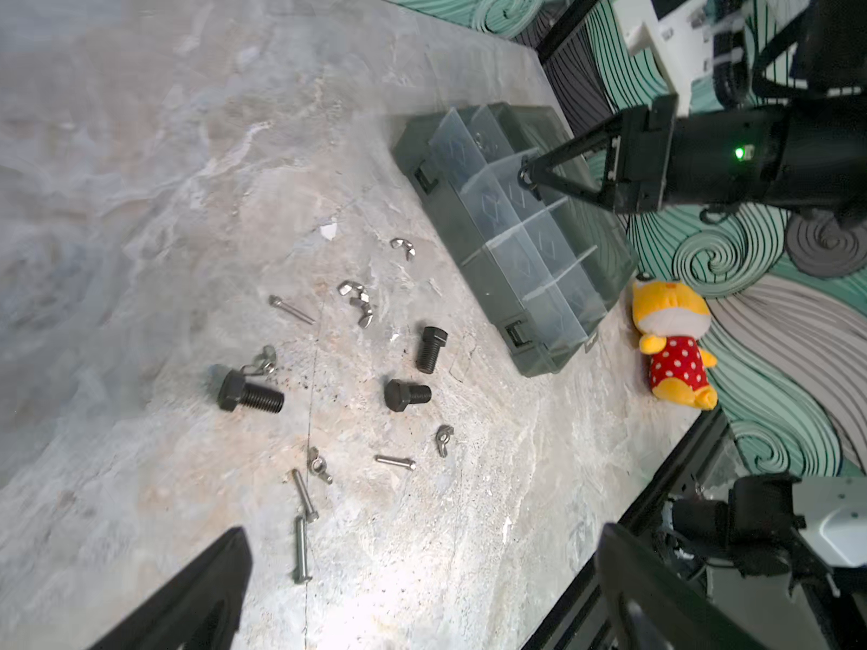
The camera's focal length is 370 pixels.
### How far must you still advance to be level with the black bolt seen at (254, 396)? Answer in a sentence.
The forward offset of the black bolt seen at (254, 396) from the gripper's fingertips along the tool axis is 0.148 m.

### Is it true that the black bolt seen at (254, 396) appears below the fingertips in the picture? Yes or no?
No.

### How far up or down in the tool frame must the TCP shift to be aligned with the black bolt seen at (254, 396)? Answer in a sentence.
The up/down offset of the black bolt seen at (254, 396) from the tool axis, in the end effector's frame, is 0.067 m down.

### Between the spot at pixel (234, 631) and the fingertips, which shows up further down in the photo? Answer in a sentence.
The spot at pixel (234, 631) is further down in the photo.

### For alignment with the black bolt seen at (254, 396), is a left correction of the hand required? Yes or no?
yes

